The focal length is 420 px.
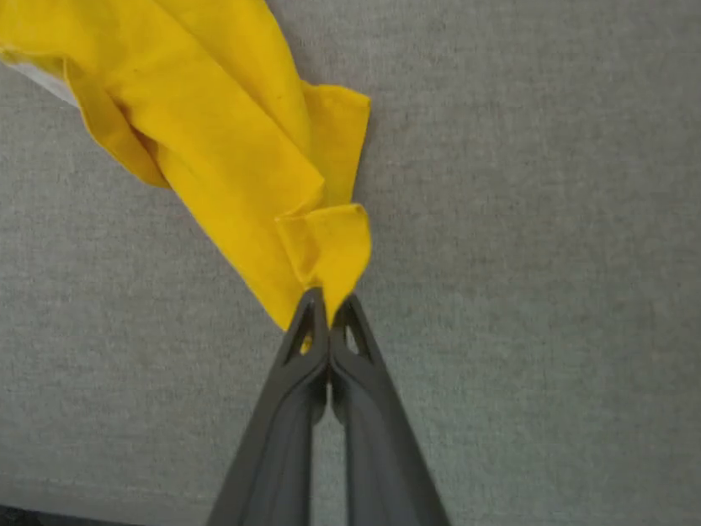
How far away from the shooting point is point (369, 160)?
0.14 meters

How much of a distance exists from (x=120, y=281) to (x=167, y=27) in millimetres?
93

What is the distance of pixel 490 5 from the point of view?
0.480ft

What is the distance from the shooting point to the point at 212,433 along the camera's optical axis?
14.8 centimetres

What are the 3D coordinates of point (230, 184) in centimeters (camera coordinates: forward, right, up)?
(13.1, -3.9, 2.5)

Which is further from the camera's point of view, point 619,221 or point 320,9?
point 320,9

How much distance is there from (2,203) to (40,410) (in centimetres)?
8.6

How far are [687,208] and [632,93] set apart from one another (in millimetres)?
41

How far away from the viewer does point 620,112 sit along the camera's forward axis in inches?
5.35

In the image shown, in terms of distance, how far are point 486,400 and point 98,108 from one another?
160 millimetres

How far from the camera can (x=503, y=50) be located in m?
0.14

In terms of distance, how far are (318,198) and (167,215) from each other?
0.06 metres

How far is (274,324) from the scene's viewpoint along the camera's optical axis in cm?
14.2

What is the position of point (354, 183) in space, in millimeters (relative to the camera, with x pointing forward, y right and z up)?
(144, 1, 28)

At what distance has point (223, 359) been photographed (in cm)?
14.5

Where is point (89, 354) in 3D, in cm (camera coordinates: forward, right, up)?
(15.1, -9.8, -3.4)

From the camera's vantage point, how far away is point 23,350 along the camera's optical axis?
0.15 metres

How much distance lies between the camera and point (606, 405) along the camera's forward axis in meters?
0.13

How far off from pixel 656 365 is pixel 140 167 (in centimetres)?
18.0
